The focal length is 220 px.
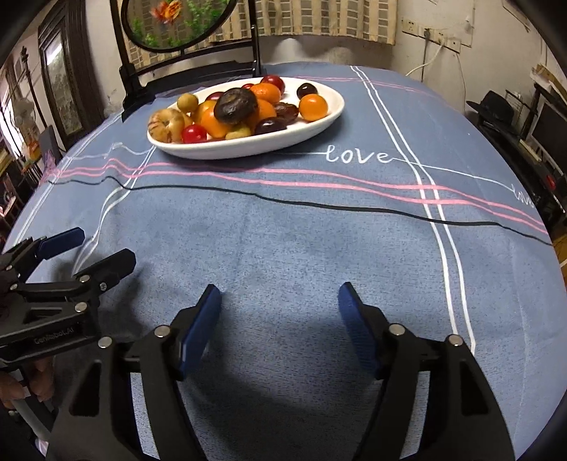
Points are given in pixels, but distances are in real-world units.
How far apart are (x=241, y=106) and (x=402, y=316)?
20.4cm

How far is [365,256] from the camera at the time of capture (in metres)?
0.13

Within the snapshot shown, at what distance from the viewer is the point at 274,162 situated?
194 mm

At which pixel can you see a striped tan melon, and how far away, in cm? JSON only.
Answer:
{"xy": [166, 125], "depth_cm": 18.2}

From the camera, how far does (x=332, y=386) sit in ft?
0.29

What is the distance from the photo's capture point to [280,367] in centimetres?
9.7

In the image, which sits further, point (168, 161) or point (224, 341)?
point (168, 161)

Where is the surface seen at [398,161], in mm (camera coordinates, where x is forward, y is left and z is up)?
(177, -112, 66)

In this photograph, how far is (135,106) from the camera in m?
0.40

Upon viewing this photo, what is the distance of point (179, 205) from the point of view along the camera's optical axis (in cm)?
17.3

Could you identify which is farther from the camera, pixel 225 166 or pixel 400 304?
pixel 225 166

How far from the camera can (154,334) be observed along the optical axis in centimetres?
6.8

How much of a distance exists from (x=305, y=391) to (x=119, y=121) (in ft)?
2.03

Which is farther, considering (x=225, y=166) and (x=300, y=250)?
(x=225, y=166)

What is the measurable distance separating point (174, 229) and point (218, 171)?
7.1 cm

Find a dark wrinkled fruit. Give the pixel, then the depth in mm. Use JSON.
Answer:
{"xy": [235, 106], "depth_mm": 170}

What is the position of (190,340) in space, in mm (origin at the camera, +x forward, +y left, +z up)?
(71, 35, -42)

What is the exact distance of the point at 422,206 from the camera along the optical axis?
0.15 metres

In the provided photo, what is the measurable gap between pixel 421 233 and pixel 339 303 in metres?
0.08

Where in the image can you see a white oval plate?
[332, 105]
